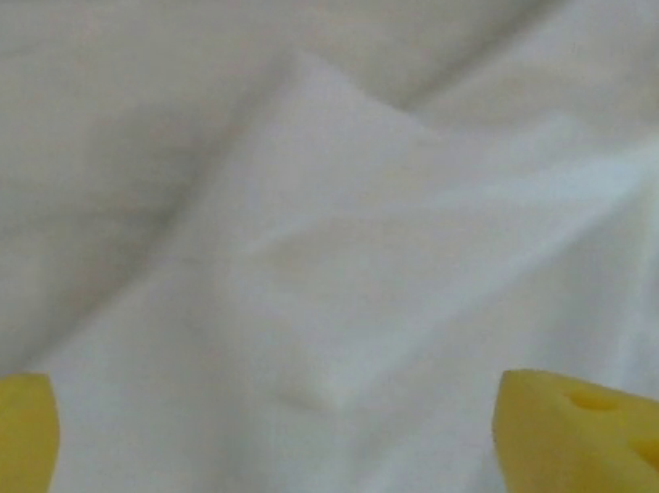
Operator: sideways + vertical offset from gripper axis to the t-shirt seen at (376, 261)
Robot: right 31 millimeters and down 35 millimeters
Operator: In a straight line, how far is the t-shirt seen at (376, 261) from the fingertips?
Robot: 100 millimeters
